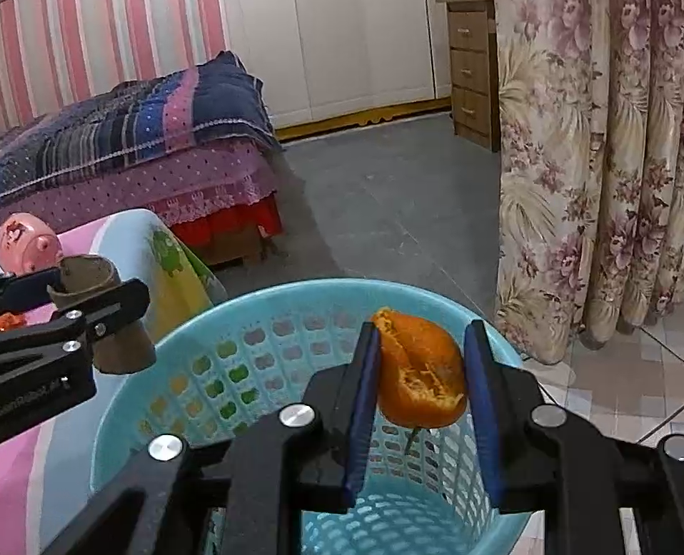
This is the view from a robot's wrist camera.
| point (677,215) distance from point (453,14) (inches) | 65.2 |
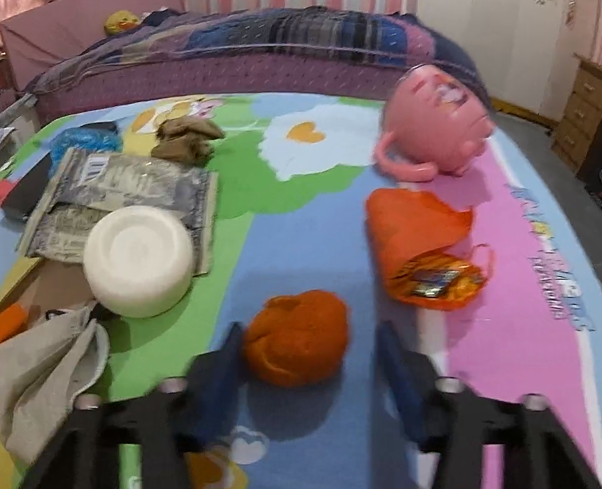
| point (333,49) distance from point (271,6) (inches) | 85.9 |
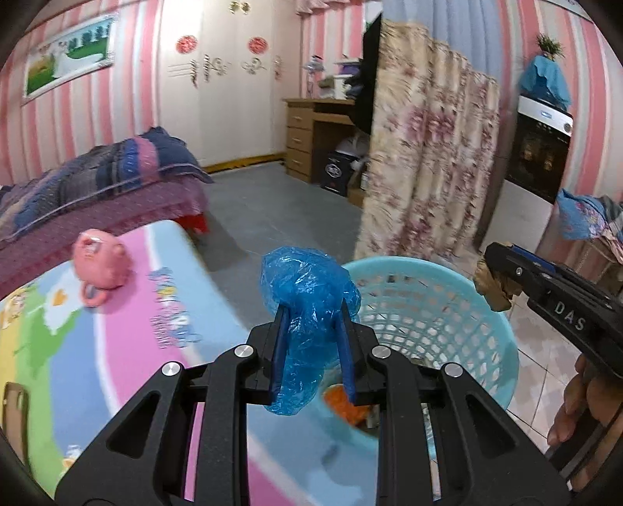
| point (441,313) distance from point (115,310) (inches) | 17.4 |
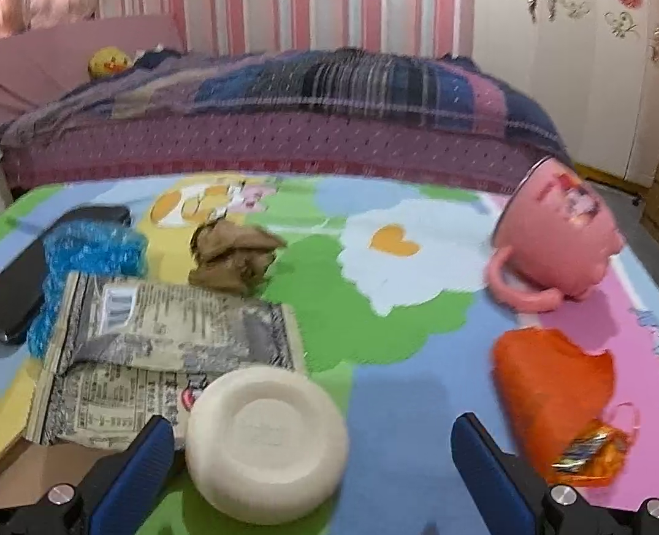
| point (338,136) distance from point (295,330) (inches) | 33.1 |
